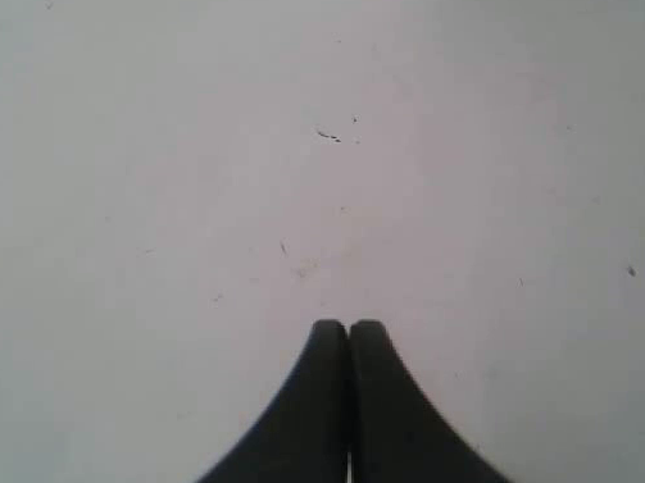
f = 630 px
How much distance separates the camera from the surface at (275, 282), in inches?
About 10.2 inches.
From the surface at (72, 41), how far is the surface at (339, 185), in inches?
roughly 8.7 inches
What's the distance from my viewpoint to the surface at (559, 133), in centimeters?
Roughly 28.5 centimeters from the viewpoint.
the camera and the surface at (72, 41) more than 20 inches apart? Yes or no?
No.
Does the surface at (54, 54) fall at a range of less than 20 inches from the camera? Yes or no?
Yes.
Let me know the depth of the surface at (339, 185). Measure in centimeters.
The camera is 28.7 centimeters from the surface at (339, 185).
